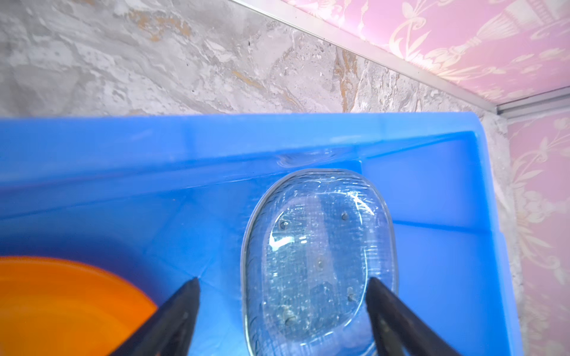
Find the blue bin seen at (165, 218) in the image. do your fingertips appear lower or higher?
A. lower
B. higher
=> A.
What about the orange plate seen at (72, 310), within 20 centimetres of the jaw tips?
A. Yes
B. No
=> A.
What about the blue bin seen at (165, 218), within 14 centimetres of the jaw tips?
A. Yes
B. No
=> A.
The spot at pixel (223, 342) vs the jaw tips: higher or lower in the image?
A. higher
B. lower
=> B.
